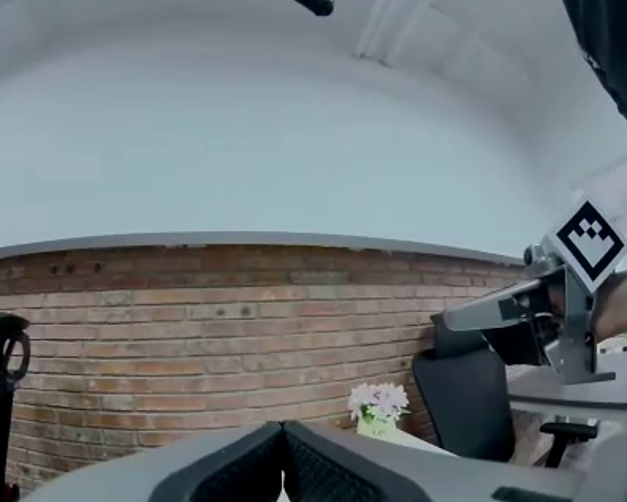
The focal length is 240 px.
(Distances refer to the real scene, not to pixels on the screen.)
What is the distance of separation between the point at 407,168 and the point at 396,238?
1.254ft

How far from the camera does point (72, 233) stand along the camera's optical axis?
53.1 centimetres

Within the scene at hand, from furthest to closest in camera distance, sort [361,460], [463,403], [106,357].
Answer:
[463,403]
[106,357]
[361,460]

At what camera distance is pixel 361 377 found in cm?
79.1

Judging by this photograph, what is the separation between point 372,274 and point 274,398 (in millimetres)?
606

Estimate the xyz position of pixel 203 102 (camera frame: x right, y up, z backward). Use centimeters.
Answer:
(-41.5, 62.3, -86.8)

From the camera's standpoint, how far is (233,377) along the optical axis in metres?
0.65

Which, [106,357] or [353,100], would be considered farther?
[353,100]

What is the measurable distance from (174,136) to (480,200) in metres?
1.44

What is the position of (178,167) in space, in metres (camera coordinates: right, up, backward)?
(-0.434, 0.297, -0.722)

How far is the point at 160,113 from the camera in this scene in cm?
79.2

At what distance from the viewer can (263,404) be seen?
650 mm

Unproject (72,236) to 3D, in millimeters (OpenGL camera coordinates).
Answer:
(-725, 89, -528)

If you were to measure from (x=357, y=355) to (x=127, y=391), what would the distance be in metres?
0.81

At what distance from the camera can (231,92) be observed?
931 mm

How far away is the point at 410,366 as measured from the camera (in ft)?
2.87

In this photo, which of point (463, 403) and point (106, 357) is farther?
point (463, 403)

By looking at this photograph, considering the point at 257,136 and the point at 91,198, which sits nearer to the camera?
the point at 91,198

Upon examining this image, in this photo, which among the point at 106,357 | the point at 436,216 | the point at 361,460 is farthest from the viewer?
the point at 436,216

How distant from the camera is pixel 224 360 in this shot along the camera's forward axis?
0.67 m

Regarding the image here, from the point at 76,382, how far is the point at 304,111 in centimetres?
134.5

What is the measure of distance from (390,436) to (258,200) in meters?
0.86

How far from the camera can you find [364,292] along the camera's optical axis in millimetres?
925
